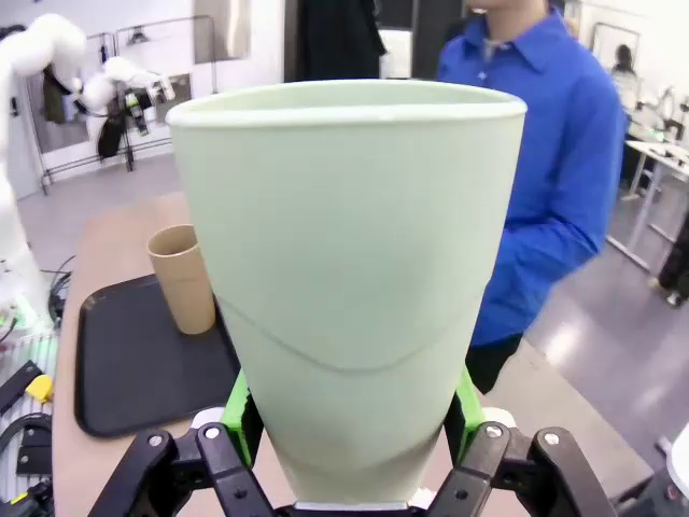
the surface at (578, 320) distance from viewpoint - 191 centimetres.
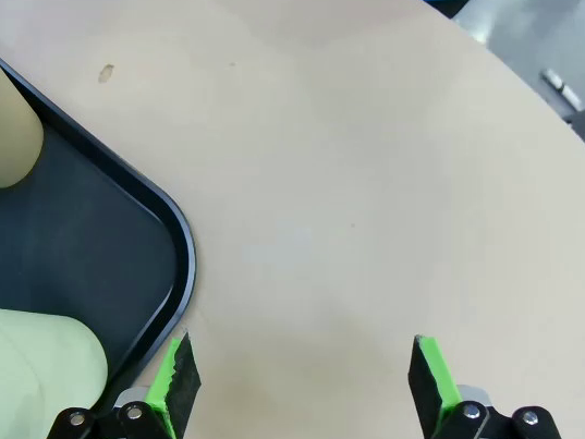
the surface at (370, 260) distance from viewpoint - 26 centimetres.
